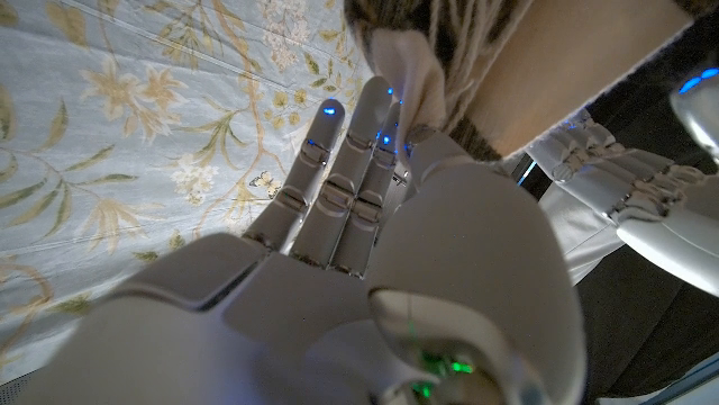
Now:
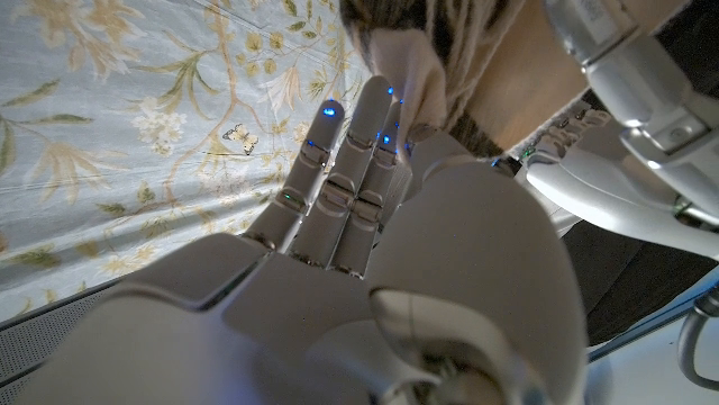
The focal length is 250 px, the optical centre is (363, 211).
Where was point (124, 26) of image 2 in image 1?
[170, 96]
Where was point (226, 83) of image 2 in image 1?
[254, 136]
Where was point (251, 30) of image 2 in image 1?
[278, 90]
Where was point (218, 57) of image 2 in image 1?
[248, 115]
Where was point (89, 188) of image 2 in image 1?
[128, 238]
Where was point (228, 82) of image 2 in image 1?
[256, 135]
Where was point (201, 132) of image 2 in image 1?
[230, 181]
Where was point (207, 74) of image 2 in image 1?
[238, 130]
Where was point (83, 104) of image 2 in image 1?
[131, 164]
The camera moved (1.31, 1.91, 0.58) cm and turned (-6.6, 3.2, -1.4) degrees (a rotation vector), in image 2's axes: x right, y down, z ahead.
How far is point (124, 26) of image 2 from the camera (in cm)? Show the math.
In image 1: (170, 96)
Lens distortion: small, but non-square pixels can throw off triangulation
Depth by eye ≈ 32.4 cm
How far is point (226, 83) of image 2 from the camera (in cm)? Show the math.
In image 1: (254, 136)
Lens distortion: small, but non-square pixels can throw off triangulation
Depth by eye ≈ 46.2 cm
